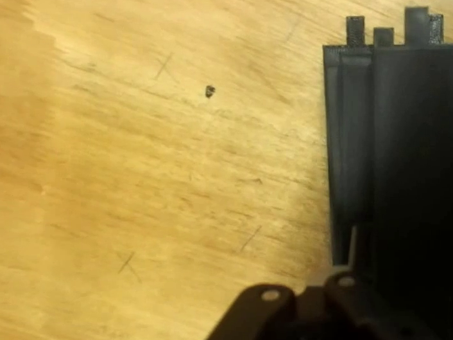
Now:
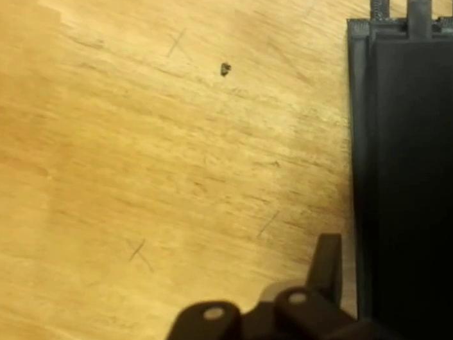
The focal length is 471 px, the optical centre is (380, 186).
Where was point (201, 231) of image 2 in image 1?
[187, 244]
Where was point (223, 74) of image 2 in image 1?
[208, 95]
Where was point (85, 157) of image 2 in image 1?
[77, 173]
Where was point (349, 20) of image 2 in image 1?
[325, 46]
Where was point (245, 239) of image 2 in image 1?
[229, 252]
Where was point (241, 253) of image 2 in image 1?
[225, 265]
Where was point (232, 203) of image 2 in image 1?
[217, 217]
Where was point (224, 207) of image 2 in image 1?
[209, 222]
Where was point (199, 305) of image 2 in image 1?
on the gripper
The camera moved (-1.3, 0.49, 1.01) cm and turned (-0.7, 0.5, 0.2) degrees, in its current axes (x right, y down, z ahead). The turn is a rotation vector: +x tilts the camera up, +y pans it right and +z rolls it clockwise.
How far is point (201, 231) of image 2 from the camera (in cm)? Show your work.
Match in image 1: (187, 244)
Lens distortion: small
Corrected for the turn = (187, 244) rotated by (0.7, -0.5, -0.2) degrees = (183, 239)
Shift in x = 183 - 201 = -18 px
Pixels from centre = 183 - 380 = -197 px
Depth = (focal length * move right - pixels from centre * move ahead) / shift = (471 * (-1.3) - (-197) * 1.01) / (-18) = (-612.3 - (-198.97)) / (-18) = -413.33 / (-18) = 23.0 cm
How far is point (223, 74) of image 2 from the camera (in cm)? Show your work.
Match in image 1: (208, 95)
Lens distortion: small
Corrected for the turn = (208, 95) rotated by (0.7, -0.5, -0.2) degrees = (203, 89)
Shift in x = 203 - 223 = -20 px
Pixels from centre = 203 - 380 = -177 px
Depth = (focal length * move right - pixels from centre * move ahead) / shift = (471 * (-1.3) - (-177) * 1.01) / (-20) = (-612.3 - (-178.77)) / (-20) = -433.53 / (-20) = 21.7 cm
